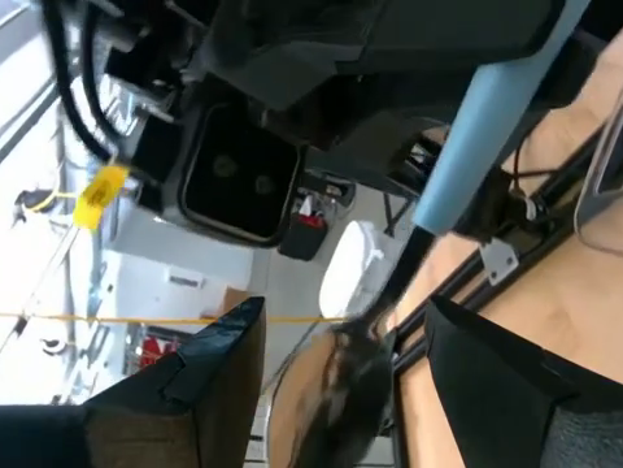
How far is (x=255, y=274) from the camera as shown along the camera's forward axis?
5.180 meters

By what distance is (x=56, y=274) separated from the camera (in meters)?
4.375

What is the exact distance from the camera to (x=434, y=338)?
0.106m

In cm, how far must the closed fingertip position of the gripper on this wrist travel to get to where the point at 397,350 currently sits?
68.9

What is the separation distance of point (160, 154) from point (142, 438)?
0.135 meters

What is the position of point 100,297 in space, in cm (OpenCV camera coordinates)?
(-236.9, 70.8, 471.3)

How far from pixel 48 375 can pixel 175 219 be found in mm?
4989

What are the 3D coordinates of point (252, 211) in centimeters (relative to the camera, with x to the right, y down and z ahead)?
(-2.4, -0.9, 17.2)

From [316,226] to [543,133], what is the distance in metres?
3.566

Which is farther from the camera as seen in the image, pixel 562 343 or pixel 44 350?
pixel 44 350

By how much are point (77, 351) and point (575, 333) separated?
4942 mm

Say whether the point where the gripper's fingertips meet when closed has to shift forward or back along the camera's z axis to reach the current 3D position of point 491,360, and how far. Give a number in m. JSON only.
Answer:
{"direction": "back", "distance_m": 0.034}

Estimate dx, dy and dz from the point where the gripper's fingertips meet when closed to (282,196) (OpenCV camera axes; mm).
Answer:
(-23, -36, 69)

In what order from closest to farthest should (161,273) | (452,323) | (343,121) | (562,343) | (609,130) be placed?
1. (452,323)
2. (343,121)
3. (609,130)
4. (562,343)
5. (161,273)

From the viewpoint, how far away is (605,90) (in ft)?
1.612

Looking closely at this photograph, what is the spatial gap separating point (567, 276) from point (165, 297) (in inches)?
193.60

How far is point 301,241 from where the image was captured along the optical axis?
424.5 cm

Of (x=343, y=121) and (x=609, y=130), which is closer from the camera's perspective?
(x=343, y=121)

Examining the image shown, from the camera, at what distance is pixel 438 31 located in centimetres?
8.5

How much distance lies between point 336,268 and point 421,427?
1393 millimetres

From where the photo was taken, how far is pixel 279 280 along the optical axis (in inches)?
201.33

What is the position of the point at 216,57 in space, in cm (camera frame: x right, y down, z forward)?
(-2.7, -5.0, 11.9)

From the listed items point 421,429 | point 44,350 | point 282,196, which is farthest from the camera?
point 44,350

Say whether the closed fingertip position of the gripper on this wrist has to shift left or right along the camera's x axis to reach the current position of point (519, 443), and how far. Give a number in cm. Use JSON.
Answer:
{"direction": "right", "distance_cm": 2.3}

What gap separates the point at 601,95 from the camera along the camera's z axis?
1.626ft

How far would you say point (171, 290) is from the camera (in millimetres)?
4937

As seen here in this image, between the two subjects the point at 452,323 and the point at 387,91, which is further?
the point at 387,91
